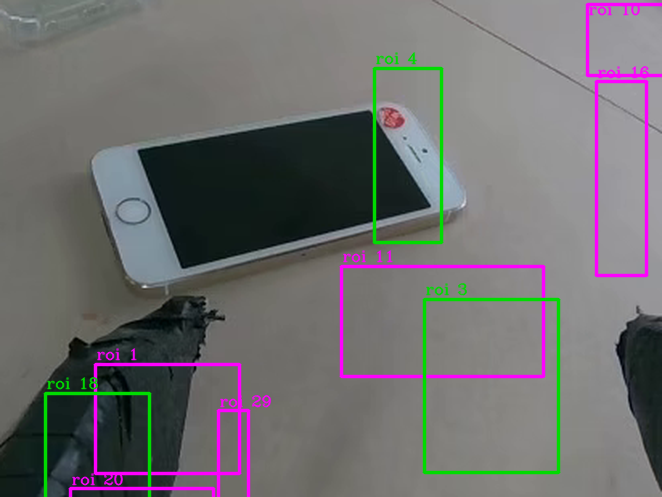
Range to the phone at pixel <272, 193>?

About 20.8 cm.

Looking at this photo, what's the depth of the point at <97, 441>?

About 6.4 cm.

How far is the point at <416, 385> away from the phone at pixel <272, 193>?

About 7.7 cm.

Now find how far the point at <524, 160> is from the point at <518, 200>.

About 2.4 cm.

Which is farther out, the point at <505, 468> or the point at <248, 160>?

The point at <248, 160>.

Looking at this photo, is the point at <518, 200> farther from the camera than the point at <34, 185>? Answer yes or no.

Yes.

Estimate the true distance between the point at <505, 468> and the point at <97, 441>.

About 12.9 cm.

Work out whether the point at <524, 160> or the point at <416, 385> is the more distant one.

The point at <524, 160>.

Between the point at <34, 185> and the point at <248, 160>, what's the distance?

About 6.7 cm.

